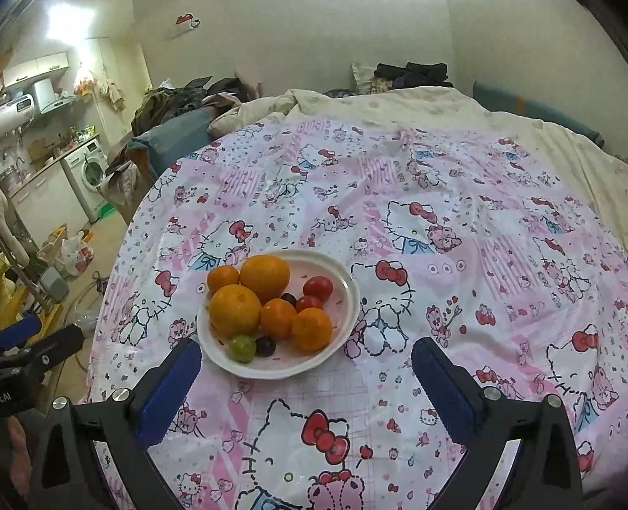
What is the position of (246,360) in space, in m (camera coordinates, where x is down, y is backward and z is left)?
(0.111, -0.250, 0.072)

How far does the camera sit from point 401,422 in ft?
0.583

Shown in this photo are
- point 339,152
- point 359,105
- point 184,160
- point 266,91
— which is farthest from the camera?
point 266,91

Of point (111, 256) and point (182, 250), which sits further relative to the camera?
point (111, 256)

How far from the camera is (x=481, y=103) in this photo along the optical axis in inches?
40.23

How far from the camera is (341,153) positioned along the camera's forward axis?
64.2 centimetres

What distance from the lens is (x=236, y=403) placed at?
22.5 centimetres

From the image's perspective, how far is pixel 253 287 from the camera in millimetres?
307

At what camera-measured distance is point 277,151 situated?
636mm

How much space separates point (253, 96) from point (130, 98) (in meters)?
2.407

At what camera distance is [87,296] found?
114.1cm

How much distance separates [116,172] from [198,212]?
515 millimetres

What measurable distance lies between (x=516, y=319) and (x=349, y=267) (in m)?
0.235

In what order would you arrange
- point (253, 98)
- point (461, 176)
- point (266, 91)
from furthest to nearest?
point (266, 91) > point (253, 98) > point (461, 176)

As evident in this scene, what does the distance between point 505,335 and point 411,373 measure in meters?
0.131

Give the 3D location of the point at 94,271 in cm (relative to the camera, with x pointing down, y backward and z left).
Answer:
(9.4, -133.3, 156.2)

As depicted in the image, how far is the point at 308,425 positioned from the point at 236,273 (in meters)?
0.202

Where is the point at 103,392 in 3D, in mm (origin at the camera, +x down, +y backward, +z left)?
(168, -204, 263)

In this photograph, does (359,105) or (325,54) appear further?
(325,54)

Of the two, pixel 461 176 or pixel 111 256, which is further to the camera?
pixel 111 256

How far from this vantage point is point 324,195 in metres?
0.504

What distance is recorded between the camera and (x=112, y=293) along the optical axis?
373 mm

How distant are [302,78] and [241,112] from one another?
756mm
